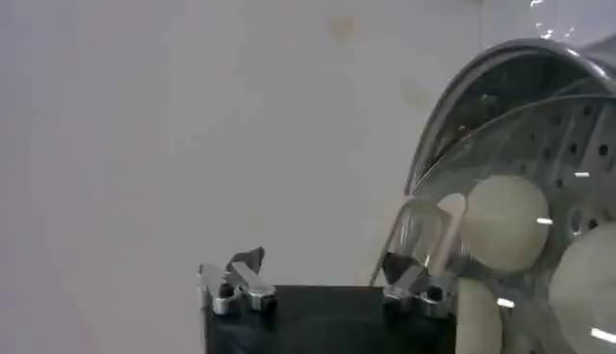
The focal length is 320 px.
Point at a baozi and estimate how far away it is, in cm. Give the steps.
Position in the image: (505, 221)
Edges: (494, 270), (516, 176)
Span in the image = sqrt((516 - 494)^2 + (270 - 176)^2) = 97 px
Actual span: about 7.6 cm
Distance = focal length * actual span / span in the image = 320 * 7.6 / 97 = 25.1 cm
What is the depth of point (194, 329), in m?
0.529
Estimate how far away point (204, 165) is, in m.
0.618
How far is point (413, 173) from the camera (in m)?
0.321
